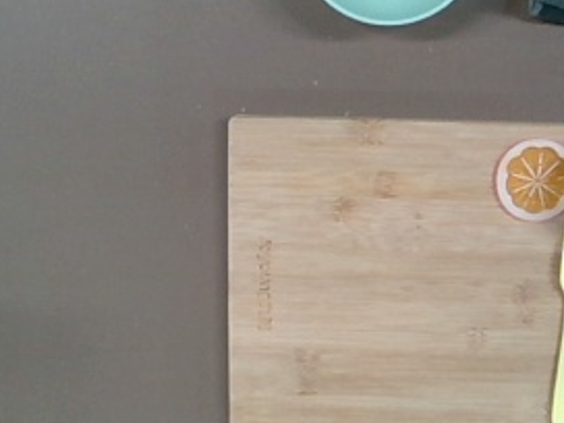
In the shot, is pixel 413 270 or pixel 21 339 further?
pixel 21 339

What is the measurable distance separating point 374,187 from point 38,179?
0.24 meters

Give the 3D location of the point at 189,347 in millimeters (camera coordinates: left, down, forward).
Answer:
(68, 102, 614)

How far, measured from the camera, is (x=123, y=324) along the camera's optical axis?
0.61m

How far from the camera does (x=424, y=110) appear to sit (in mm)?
558

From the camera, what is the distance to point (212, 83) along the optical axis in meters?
0.57

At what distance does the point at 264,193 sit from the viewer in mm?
568

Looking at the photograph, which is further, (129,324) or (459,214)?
(129,324)

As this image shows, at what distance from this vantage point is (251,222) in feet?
1.88

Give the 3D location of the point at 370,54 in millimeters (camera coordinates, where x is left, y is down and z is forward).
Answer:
(-62, -109, 553)

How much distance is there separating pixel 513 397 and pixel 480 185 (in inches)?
6.34

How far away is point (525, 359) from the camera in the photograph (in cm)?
57.6

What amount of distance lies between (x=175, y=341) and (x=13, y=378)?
13.0 centimetres

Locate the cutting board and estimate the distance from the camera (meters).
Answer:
[459, 280], 0.568 meters

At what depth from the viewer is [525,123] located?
54.2cm

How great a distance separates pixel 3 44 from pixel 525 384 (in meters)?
0.45

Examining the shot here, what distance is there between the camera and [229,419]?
612mm
